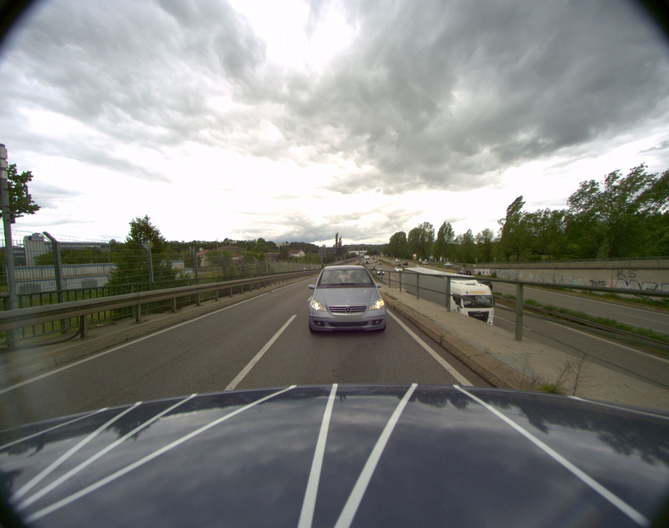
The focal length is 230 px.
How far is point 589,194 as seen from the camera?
4346 centimetres

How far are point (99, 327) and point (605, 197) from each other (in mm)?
68098

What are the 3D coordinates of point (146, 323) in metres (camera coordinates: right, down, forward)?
(-5.51, 1.65, 6.86)

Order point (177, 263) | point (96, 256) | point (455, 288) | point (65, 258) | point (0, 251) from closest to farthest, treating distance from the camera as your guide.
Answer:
point (0, 251)
point (65, 258)
point (96, 256)
point (177, 263)
point (455, 288)

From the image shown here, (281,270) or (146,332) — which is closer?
(146,332)

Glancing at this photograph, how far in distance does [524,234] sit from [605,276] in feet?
66.3

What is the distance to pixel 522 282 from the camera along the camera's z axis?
4438 centimetres

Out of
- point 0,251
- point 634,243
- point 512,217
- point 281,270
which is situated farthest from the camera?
point 512,217

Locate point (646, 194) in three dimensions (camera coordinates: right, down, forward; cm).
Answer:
(4796, -1108, 3622)

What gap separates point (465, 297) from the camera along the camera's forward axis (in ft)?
67.8

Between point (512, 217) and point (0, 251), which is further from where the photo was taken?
point (512, 217)

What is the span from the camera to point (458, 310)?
19.3m

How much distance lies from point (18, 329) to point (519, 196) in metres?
86.8

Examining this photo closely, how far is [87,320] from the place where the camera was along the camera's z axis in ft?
16.0

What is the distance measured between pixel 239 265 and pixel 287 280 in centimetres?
904

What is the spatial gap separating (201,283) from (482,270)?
63911 mm

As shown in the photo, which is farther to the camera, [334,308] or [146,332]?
[146,332]

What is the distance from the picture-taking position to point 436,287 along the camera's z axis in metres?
22.7

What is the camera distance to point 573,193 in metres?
46.9

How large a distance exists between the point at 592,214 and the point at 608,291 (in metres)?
20.0

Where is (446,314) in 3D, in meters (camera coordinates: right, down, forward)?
(3.19, 1.37, 6.76)

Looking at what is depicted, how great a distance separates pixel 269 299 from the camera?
12361 mm

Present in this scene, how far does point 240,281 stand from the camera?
46.5 ft
